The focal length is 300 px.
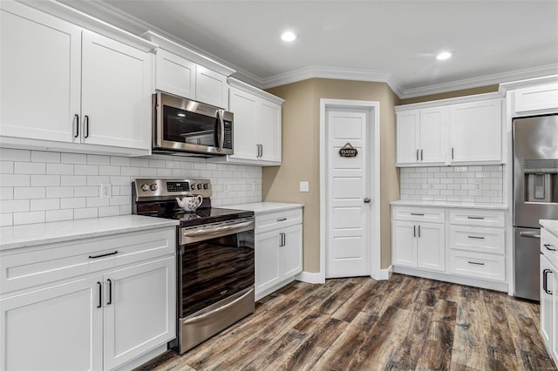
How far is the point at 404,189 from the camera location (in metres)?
4.39

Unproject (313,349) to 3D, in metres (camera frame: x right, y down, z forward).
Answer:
(0.25, 1.19, 2.16)

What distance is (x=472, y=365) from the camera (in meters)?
1.96

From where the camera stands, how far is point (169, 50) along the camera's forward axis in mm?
2363

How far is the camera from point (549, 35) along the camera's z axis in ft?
9.07

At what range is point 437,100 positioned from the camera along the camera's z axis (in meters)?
3.97

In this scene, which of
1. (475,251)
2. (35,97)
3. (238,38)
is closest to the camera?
(35,97)

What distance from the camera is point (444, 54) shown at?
318 cm

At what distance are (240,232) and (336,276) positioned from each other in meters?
1.74

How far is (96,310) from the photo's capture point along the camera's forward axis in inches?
65.7

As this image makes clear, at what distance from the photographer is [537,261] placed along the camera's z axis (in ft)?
9.82

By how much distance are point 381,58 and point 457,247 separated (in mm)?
2365

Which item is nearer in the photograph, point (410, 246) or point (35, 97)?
point (35, 97)

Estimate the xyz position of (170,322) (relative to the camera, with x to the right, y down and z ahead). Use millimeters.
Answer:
(-751, 950, 2055)

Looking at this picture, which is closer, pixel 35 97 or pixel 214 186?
pixel 35 97

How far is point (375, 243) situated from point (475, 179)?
1.60 metres

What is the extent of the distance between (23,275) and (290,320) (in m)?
1.93

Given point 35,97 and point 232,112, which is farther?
point 232,112

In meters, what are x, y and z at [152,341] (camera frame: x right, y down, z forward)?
(-0.83, 1.02, 1.94)

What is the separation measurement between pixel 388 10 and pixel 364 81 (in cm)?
133

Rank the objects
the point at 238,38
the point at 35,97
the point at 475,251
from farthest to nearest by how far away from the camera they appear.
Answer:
the point at 475,251 > the point at 238,38 > the point at 35,97

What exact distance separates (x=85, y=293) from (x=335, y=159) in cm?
289

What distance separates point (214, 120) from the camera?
271cm
